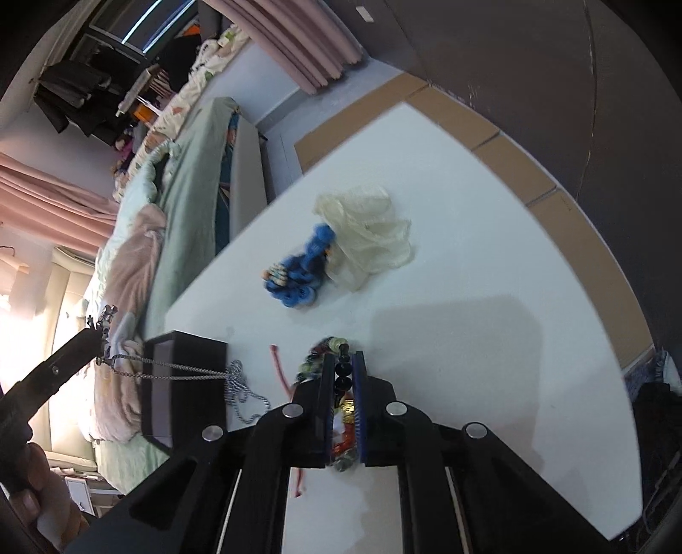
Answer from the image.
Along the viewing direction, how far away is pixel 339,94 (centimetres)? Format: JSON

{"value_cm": 112}

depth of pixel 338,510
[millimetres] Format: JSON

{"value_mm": 127}

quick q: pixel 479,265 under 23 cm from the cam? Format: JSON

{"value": true}

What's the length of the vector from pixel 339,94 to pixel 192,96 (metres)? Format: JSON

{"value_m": 0.89}

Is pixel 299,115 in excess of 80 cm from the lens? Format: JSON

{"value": true}

